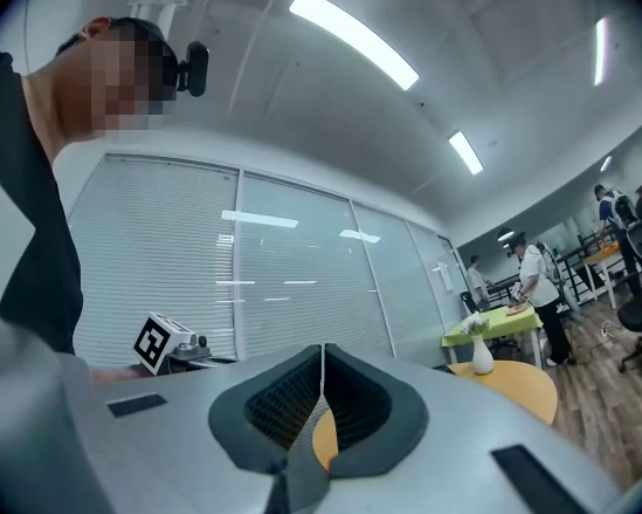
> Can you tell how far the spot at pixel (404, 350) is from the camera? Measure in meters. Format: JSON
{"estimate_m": 1.320}
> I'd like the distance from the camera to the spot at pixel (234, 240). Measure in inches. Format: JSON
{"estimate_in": 39.6}
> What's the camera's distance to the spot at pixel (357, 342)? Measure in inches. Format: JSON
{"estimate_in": 44.9}
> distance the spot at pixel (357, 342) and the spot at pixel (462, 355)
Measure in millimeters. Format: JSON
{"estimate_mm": 2005}
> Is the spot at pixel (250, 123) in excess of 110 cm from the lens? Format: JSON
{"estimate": true}
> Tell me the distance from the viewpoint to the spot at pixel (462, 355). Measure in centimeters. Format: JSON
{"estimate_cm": 186.1}
